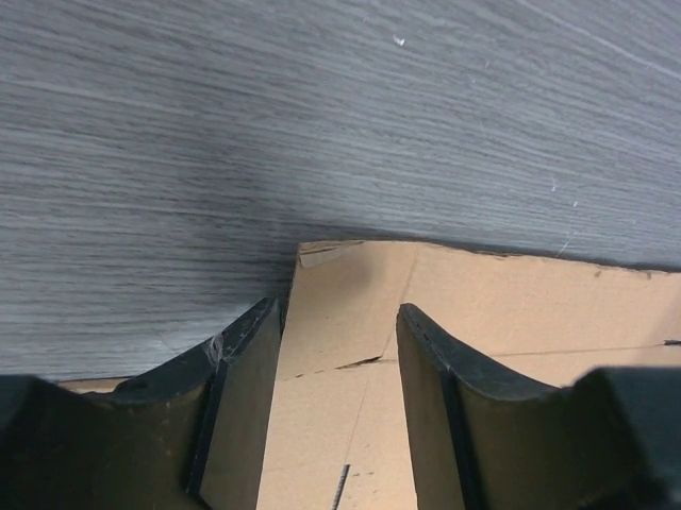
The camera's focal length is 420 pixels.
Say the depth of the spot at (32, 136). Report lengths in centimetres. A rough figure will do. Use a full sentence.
The spot at (32, 136) sits 11cm from the camera.
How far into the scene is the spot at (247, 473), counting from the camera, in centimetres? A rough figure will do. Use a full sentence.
The camera sees the spot at (247, 473) at a depth of 10cm.
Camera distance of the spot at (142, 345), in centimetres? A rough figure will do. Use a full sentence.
The spot at (142, 345) appears at a camera distance of 14cm.
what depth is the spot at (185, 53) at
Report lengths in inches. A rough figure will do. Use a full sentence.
The camera is separated from the spot at (185, 53) by 5in.
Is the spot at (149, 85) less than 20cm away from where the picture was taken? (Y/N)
Y.
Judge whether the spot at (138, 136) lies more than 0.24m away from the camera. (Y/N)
N.
